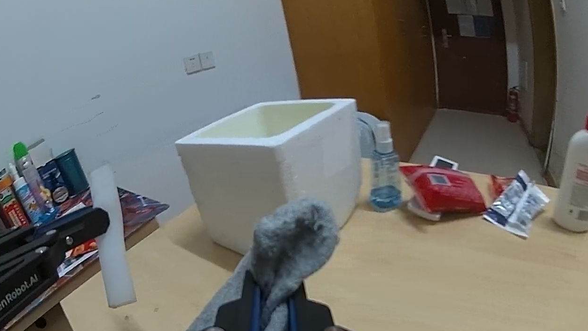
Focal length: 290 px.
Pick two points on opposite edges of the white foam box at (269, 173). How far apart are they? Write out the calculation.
Actual size ~ 23.0 cm
Edge pixels: (193, 194), (358, 149)
Size in pixels = sqrt((358 - 193)**2 + (194 - 149)**2) = 171 px
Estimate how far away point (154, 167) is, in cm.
114.1
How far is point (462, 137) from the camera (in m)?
2.412
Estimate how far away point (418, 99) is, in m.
2.254
